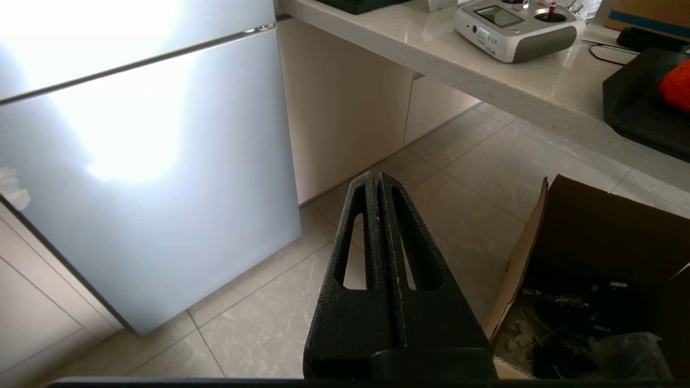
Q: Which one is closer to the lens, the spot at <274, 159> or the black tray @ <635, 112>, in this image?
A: the black tray @ <635, 112>
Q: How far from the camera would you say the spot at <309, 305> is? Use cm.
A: 113.6 centimeters
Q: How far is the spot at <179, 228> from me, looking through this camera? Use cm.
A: 91.8 centimeters
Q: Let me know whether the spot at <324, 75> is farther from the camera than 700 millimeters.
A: yep
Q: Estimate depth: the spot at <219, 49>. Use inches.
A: 29.1 inches
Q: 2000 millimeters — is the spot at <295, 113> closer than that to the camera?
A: yep
